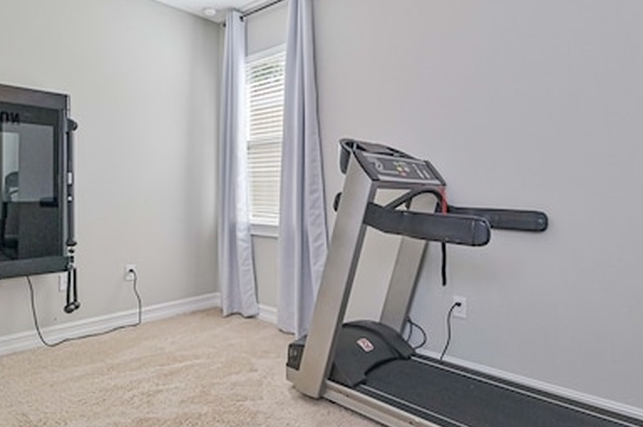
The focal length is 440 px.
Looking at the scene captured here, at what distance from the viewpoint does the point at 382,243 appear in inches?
119

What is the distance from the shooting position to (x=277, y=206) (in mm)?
3747

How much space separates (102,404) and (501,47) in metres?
2.82

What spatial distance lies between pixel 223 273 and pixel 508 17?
2.86m

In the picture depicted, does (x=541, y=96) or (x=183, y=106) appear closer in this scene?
(x=541, y=96)

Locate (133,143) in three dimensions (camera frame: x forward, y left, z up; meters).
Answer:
(3.53, 1.55, 0.58)

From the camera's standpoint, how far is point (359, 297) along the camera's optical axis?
312 centimetres

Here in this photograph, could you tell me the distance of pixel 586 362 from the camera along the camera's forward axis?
7.34ft

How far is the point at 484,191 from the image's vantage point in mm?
2543

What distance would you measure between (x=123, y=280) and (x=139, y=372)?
1.09 meters

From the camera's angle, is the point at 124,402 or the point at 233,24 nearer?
the point at 124,402

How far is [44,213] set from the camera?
9.66 ft

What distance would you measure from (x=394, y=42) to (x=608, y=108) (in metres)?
1.30

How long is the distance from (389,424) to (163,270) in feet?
8.09

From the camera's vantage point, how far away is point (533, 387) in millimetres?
2334

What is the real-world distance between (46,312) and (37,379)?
715mm

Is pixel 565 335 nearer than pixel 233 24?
Yes

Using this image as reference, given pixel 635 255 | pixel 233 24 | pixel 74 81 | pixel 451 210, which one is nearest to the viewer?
pixel 635 255

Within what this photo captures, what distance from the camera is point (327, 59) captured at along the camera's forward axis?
325 centimetres

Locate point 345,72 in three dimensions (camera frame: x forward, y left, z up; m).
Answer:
(3.15, -0.17, 1.01)

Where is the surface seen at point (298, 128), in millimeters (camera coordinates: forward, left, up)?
(3249, 173, 635)

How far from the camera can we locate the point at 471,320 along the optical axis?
2600 mm

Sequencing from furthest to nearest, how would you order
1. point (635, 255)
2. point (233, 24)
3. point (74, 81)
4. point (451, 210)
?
1. point (233, 24)
2. point (74, 81)
3. point (451, 210)
4. point (635, 255)
